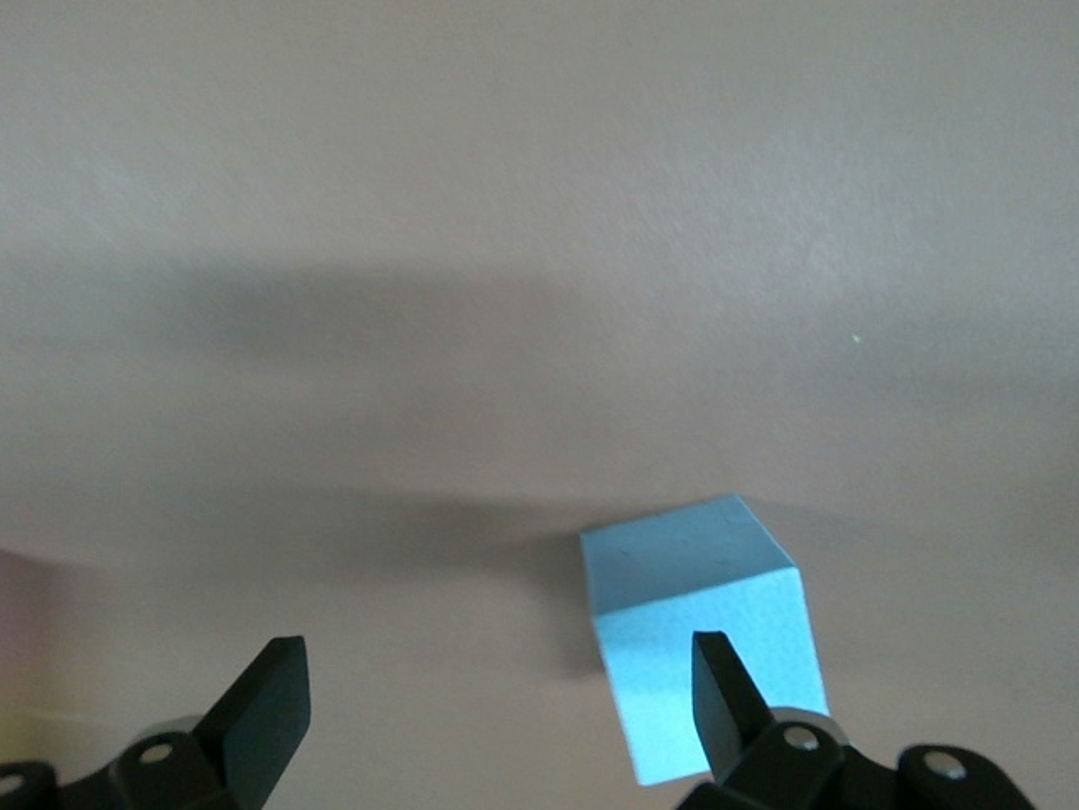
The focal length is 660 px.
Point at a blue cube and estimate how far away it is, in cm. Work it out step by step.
Pixel: (698, 566)
Edge pixels: (605, 661), (806, 611)
Span in the image = √((806 − 605)² + (661 − 611)²) = 207 px
Physical span ≈ 6.0 cm
Distance from the camera = focal length × physical span ÷ span in the image = 660 × 6.0 ÷ 207 = 19.1 cm
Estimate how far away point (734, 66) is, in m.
0.212
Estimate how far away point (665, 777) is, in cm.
19.9
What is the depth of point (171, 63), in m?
0.211
